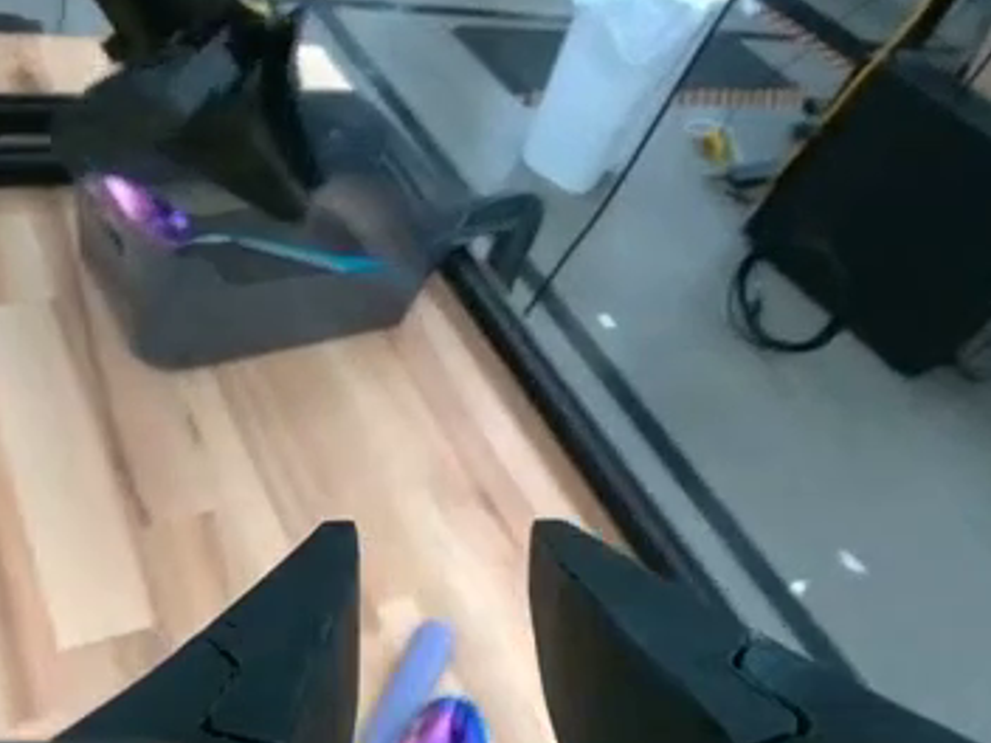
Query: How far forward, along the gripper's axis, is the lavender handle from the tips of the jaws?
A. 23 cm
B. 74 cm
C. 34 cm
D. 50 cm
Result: A
